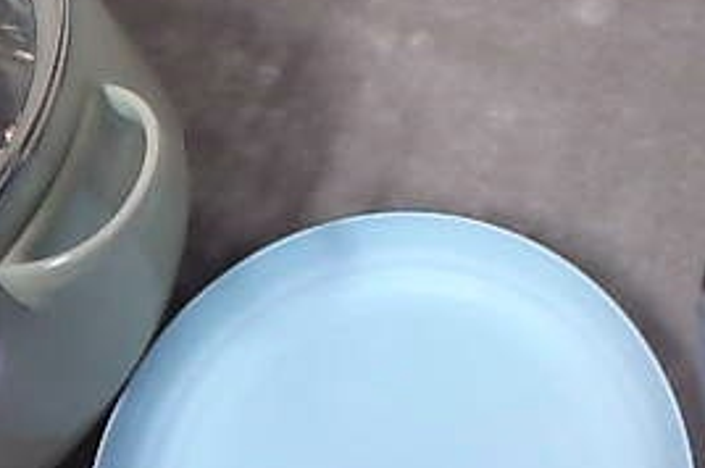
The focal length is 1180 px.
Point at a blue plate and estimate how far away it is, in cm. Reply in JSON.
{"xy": [409, 408], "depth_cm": 41.7}
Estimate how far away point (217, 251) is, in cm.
48.0
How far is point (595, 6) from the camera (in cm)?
50.9
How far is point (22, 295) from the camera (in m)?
0.358
